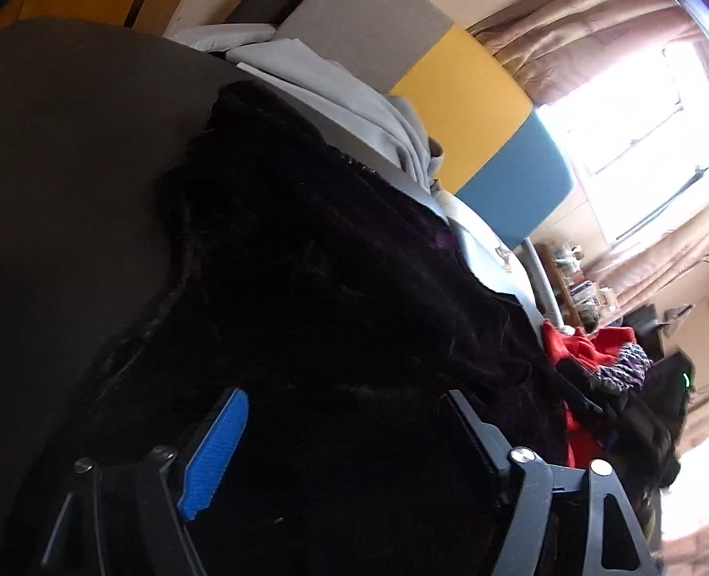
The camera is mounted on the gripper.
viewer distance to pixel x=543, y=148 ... 82.9 cm
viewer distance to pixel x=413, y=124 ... 70.0 cm
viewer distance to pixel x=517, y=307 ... 35.5 cm
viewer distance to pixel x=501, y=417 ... 22.5 cm
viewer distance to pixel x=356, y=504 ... 11.3 cm
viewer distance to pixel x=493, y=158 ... 85.2 cm
